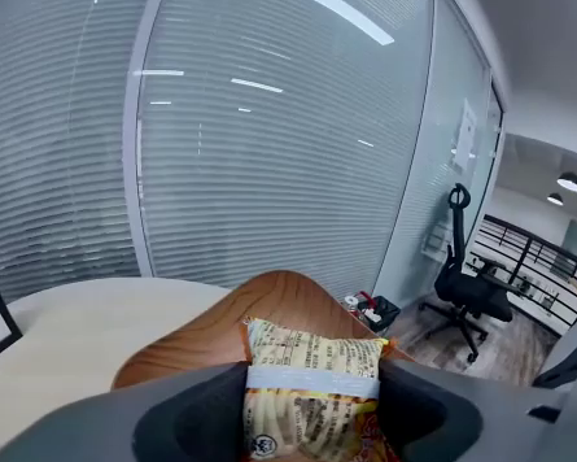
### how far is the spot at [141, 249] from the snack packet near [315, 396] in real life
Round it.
23 inches

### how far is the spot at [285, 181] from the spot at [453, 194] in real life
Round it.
51 inches

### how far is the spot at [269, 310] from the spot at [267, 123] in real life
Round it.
20 inches

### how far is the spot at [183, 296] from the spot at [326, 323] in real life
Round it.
10 inches

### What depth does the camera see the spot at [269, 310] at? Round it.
9 inches

